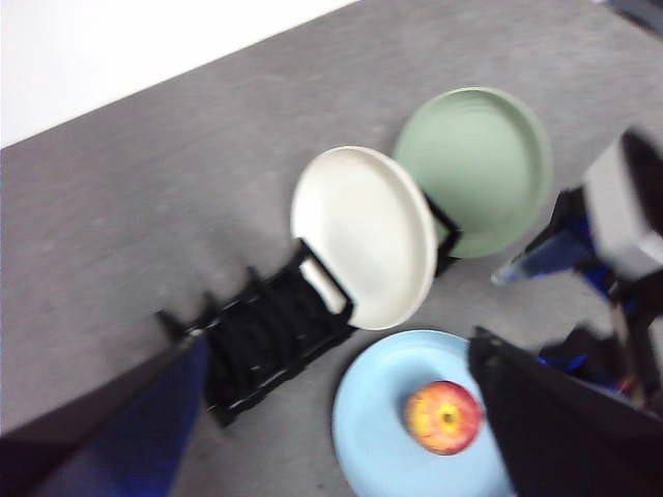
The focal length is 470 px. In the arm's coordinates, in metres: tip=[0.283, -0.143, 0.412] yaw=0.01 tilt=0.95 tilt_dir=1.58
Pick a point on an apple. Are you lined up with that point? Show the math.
Apple: at (442, 413)
Going straight down, the gripper lands: below the picture
Gap right in the picture ~ 0.101 m
Gap up in the picture ~ 0.071 m
Picture right, in the arm's axes = (cos(yaw), sin(yaw)) = (cos(0.01), sin(0.01)) = (1.000, 0.010)
Picture up, in the arm's axes = (-sin(yaw), cos(yaw)) = (-0.010, 1.000)
Move = gap right * picture right + gap up * picture up = 0.101 * (1.000, 0.010) + 0.071 * (-0.010, 1.000) = (0.100, 0.072) m
New position = tip + move = (0.283, -0.143) + (0.100, 0.072) = (0.383, -0.071) m
Distance to move = sqrt(0.100**2 + 0.072**2) = 0.123 m
Lined up (within 0.02 m)? 0.123 >= 0.02, so no
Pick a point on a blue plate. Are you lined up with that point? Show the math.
Blue plate: at (383, 461)
Going straight down, the gripper lands: below the picture
Gap right in the picture ~ 0.046 m
Gap up in the picture ~ 0.039 m
Picture right, in the arm's axes = (cos(yaw), sin(yaw)) = (cos(0.01), sin(0.01)) = (1.000, 0.010)
Picture up, in the arm's axes = (-sin(yaw), cos(yaw)) = (-0.010, 1.000)
Move = gap right * picture right + gap up * picture up = 0.046 * (1.000, 0.010) + 0.039 * (-0.010, 1.000) = (0.046, 0.039) m
New position = tip + move = (0.283, -0.143) + (0.046, 0.039) = (0.329, -0.104) m
Distance to move = sqrt(0.046**2 + 0.039**2) = 0.060 m
Lined up (within 0.02 m)? 0.060 >= 0.02, so no
